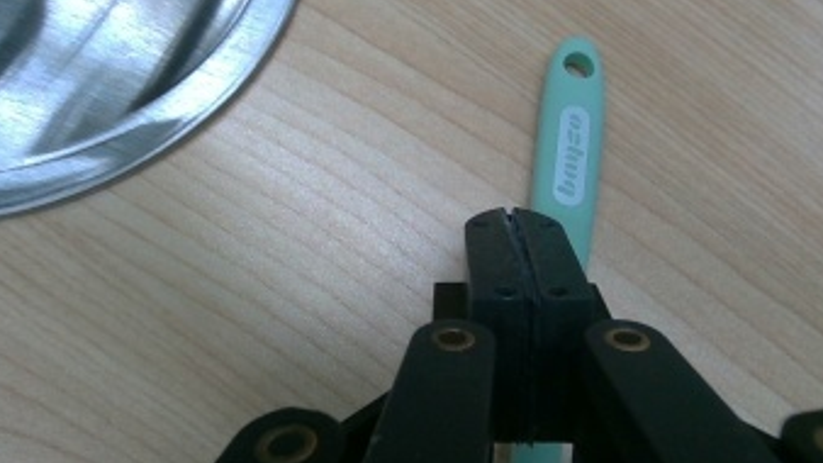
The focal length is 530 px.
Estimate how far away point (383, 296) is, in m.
0.114
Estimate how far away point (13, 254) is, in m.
0.108
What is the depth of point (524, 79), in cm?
13.3
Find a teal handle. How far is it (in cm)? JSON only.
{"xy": [566, 164], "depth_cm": 12.0}
